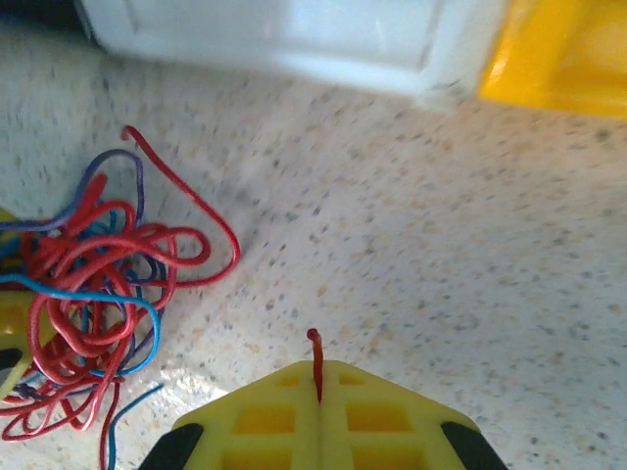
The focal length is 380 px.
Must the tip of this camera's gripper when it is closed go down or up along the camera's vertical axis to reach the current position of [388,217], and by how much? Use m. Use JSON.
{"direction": "up", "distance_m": 0.042}

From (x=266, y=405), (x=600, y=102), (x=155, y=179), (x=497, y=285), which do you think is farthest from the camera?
(x=155, y=179)

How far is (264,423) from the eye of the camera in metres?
0.074

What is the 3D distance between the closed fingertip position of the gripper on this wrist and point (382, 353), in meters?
0.051

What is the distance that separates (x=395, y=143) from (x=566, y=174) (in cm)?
5.9

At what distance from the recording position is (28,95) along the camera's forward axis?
0.165 meters

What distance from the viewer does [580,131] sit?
0.423 feet

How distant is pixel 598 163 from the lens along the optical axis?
12.8 cm

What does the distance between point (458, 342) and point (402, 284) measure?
2.8 cm

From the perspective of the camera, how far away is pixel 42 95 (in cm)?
16.4

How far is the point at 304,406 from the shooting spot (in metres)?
0.069

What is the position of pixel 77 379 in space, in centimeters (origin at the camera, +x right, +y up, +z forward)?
(-8.4, -5.0, 13.4)

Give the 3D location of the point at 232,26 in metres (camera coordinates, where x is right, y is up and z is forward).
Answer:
(-0.024, 0.063, 0.113)

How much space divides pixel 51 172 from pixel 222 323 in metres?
0.099

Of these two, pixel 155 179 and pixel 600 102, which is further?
pixel 155 179

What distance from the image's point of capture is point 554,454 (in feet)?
0.418

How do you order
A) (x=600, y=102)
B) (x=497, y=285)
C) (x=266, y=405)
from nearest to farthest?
(x=266, y=405)
(x=600, y=102)
(x=497, y=285)

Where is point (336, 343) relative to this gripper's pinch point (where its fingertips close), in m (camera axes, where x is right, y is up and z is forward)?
(0.007, -0.004, 0.048)

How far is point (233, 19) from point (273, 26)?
13mm

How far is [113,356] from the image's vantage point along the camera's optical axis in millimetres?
136

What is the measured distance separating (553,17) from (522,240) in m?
0.070

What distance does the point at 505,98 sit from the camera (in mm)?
103

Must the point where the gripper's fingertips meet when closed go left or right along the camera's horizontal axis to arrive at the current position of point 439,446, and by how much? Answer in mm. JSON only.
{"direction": "right", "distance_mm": 17}

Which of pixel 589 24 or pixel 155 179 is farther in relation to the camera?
pixel 155 179

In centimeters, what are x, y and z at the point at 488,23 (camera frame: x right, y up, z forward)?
(4.1, 5.1, 9.1)

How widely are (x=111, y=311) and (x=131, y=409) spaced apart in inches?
1.59
